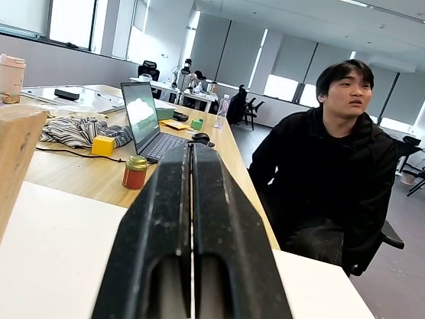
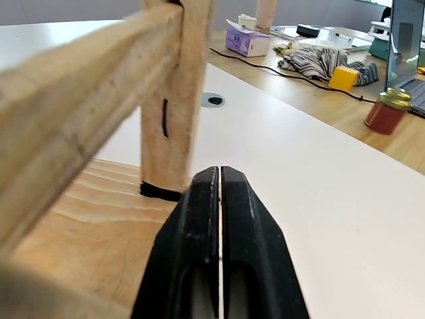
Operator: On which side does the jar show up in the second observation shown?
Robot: right
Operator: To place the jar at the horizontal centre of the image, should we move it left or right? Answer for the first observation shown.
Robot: right
